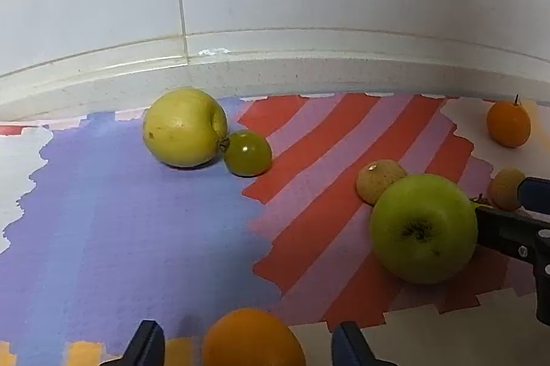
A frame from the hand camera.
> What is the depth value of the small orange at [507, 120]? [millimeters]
I'd estimate 227 mm.
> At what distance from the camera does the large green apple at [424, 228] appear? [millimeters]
134 mm, roughly.
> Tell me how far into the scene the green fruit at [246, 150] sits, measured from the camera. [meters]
Somewhere near 0.204 m.
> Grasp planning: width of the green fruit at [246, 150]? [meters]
Maybe 0.027 m.
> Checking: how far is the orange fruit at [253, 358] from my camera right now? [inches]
Looks like 4.4 in.
